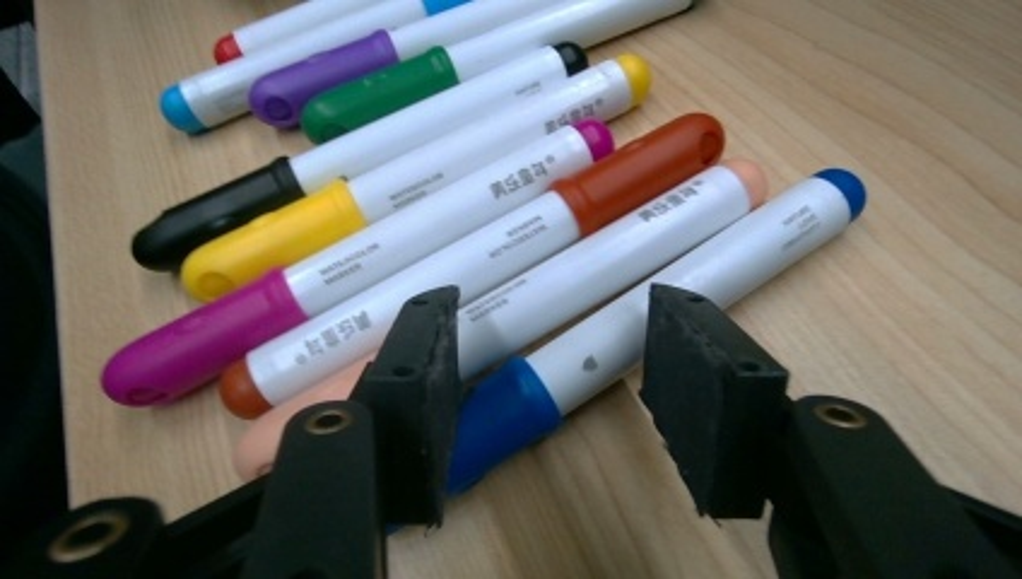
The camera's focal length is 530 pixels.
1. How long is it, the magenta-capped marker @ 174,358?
Approx. 4.6 centimeters.
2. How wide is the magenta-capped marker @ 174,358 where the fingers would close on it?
Approx. 1.6 centimeters.
